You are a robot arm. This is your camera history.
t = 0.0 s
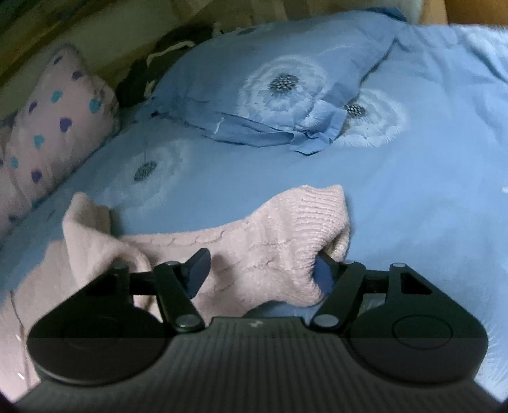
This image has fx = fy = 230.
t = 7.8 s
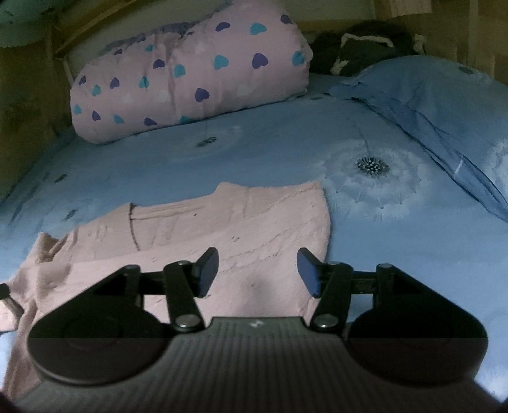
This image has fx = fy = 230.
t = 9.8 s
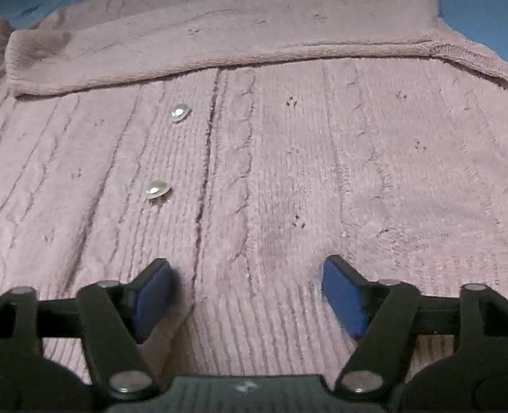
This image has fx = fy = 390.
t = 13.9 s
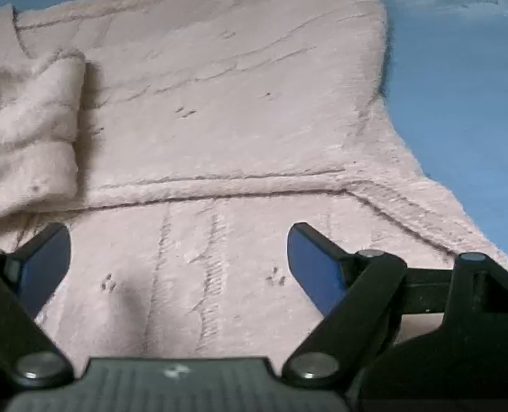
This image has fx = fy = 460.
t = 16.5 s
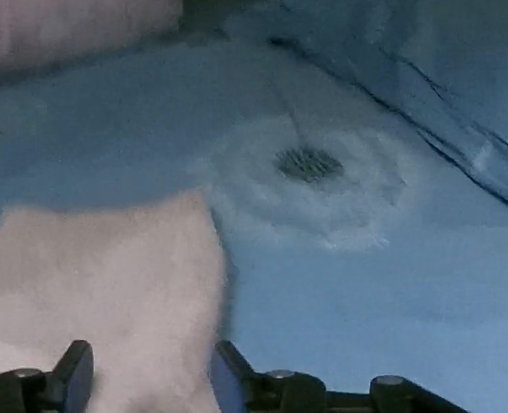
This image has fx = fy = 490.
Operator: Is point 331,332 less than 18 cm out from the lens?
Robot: nope
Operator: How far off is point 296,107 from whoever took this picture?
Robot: about 48.3 cm
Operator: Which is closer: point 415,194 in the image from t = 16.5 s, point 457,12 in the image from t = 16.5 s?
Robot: point 415,194 in the image from t = 16.5 s
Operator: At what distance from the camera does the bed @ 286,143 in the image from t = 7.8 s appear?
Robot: about 43.9 cm
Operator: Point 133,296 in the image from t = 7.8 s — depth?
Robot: about 6.7 cm
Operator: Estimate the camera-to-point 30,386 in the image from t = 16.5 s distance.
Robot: about 8.8 cm
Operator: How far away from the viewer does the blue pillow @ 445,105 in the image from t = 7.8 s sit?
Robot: about 31.3 cm
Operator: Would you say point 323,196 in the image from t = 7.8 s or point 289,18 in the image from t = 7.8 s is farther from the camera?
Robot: point 289,18 in the image from t = 7.8 s
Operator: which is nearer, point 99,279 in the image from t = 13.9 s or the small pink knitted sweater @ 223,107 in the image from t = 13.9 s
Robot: point 99,279 in the image from t = 13.9 s
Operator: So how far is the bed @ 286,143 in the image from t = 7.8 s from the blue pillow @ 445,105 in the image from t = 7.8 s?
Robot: about 33.0 cm
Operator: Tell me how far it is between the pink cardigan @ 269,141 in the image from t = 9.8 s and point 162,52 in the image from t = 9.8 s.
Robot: about 12.7 cm
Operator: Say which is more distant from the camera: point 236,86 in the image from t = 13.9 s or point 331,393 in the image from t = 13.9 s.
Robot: point 236,86 in the image from t = 13.9 s
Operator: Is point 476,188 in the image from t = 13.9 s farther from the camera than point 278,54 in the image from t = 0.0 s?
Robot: nope
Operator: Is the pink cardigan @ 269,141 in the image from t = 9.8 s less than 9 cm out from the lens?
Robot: nope
